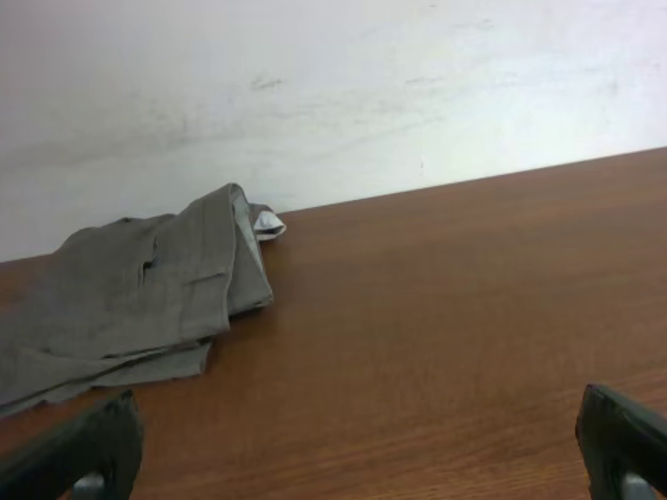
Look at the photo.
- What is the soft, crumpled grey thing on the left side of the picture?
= A piece of folded fabric or clothing
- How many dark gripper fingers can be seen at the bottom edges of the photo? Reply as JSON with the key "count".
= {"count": 2}
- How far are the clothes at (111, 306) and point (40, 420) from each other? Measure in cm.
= 10.6
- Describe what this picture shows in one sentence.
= A crumpled grey piece of fabric lies on a brown wooden surface against a pale wall, with the dark tips of a gripper visible at the bottom corners.
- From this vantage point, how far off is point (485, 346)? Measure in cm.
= 34.3
